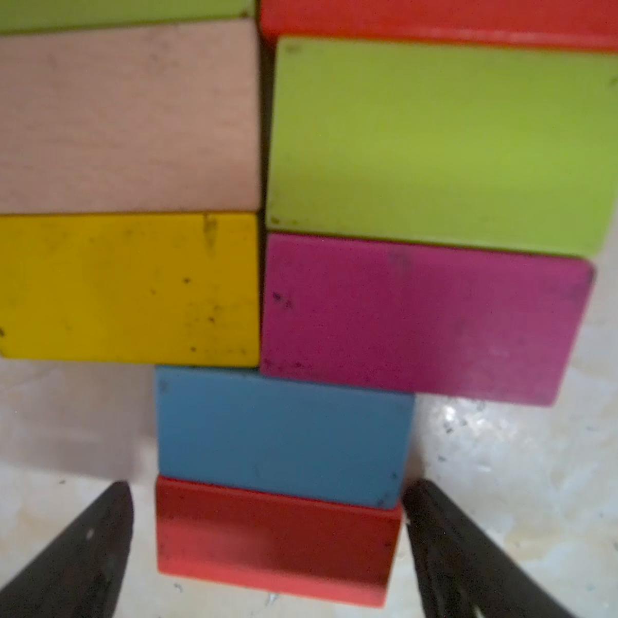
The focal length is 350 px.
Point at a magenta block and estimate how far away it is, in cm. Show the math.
Position in the image: (443, 320)
Edges: (264, 306), (576, 333)
Apparent span = √((576 - 264)² + (333 - 306)²) = 313 px
True span ≈ 5.9 cm
Depth = focal length × true span / apparent span = 350 × 5.9 / 313 = 6.6 cm
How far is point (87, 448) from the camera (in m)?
0.102
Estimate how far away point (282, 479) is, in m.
0.082
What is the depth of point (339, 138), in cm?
6.0
